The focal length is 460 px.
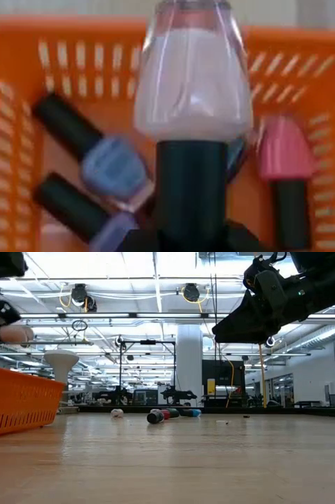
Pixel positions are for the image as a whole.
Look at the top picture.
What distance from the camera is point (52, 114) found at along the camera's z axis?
188 mm

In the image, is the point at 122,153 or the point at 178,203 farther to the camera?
the point at 122,153

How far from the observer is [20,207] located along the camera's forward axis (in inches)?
6.91

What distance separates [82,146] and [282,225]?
92 mm

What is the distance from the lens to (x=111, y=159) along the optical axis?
7.09 inches

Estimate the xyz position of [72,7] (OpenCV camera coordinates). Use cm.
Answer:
(-4.6, -5.6, 22.3)

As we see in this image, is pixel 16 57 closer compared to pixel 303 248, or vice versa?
pixel 16 57

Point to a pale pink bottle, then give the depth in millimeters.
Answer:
(194,68), 105 millimeters

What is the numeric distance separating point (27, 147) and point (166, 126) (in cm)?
10.1

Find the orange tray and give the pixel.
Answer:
[7,114]

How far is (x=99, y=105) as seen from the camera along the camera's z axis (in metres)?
0.209

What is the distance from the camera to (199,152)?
0.101 metres

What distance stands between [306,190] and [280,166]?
1.6 centimetres

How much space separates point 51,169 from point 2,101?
48 millimetres

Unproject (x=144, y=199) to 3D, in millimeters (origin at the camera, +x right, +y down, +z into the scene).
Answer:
(-9, 29, 180)

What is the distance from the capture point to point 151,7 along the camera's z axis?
0.754 feet

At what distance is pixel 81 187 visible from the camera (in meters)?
0.199

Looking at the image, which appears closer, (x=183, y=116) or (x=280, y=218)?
(x=183, y=116)

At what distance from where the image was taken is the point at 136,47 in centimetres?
17.4
